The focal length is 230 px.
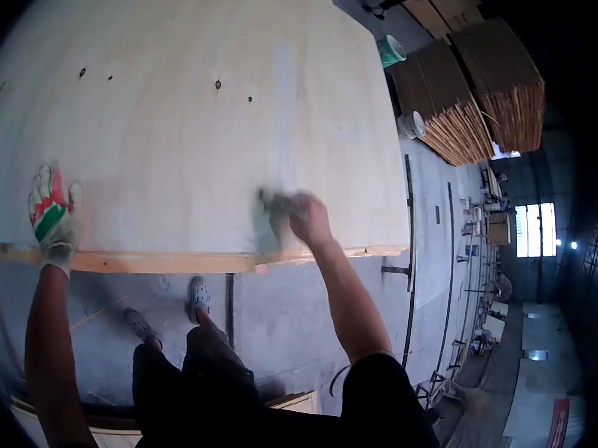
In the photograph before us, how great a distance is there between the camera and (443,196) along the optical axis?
135.04 inches

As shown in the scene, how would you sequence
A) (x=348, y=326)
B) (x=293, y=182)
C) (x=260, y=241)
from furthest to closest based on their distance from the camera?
(x=293, y=182) → (x=260, y=241) → (x=348, y=326)

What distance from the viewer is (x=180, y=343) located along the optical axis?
3.548 ft

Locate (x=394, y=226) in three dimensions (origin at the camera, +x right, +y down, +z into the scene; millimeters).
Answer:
(375, 9, 844)

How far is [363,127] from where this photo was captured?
762mm

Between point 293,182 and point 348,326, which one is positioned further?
point 293,182

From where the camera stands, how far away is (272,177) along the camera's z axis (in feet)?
1.763

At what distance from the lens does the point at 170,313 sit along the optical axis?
1.106 m

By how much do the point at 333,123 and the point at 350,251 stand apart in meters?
0.403

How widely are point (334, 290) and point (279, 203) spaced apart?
223 millimetres

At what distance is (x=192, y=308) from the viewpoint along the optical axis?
1.171m

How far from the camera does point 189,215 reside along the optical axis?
1.389 feet

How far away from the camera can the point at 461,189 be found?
4.164 meters

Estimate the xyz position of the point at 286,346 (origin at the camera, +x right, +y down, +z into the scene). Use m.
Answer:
(-0.100, 0.926, 1.559)

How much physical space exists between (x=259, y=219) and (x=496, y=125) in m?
3.459

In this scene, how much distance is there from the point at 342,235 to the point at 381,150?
15.88 inches

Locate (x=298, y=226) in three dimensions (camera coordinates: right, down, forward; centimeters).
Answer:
(0.0, 0.4, 47.4)

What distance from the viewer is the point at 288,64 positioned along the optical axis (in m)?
0.577

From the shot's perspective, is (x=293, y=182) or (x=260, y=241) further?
(x=293, y=182)

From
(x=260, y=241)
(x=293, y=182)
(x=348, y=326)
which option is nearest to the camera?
(x=348, y=326)

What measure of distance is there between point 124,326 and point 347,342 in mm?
1181

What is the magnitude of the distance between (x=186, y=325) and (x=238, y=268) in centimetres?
100.9
